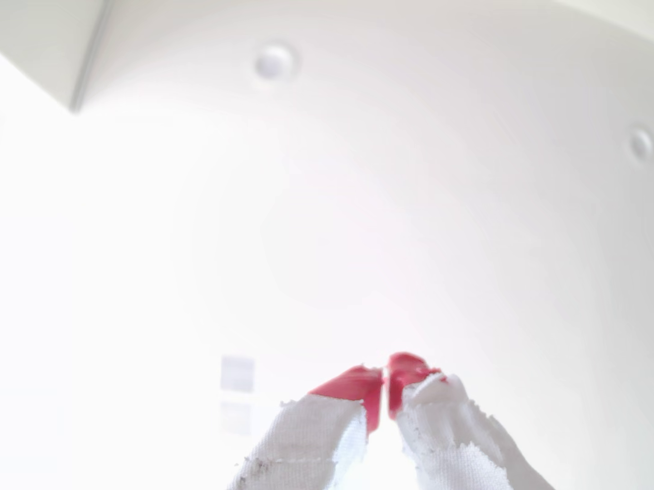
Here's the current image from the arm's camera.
> I need to know: is the point at (204, 61) over 60 centimetres from the camera?
no
> Depth of the point at (193, 163) from the viewer? I need it in centimeters.
33.1 centimetres
> What's the distance to the point at (370, 337) from the camera position? I need it in centimeters.
35.2 centimetres
